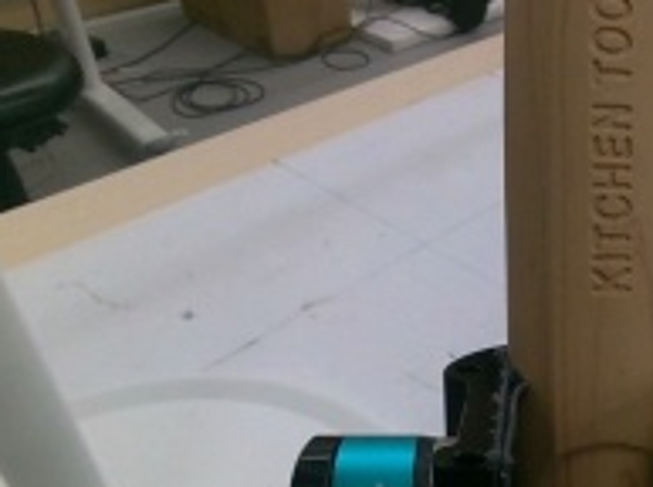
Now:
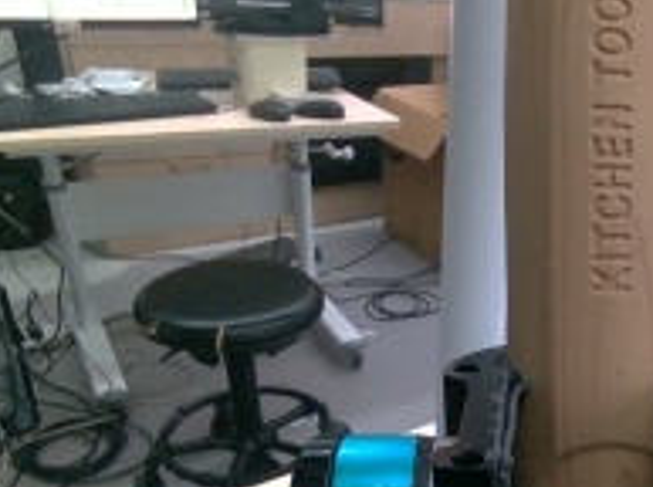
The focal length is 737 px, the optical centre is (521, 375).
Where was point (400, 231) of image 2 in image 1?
[203, 13]
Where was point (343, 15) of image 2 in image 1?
out of view
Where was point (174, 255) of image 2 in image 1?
out of view
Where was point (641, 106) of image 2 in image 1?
moved
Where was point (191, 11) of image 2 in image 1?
out of view
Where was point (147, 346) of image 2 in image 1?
out of view
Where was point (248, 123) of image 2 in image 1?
out of view
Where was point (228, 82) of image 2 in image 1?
out of view
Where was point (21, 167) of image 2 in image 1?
out of view
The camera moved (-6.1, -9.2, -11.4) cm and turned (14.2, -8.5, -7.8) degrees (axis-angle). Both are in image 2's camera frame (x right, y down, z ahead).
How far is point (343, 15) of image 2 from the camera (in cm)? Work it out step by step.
In image 1: out of view, so can't triangulate
Depth by eye: about 176.2 cm
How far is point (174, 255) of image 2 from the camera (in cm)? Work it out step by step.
In image 1: out of view, so can't triangulate
Depth by eye: about 234.9 cm
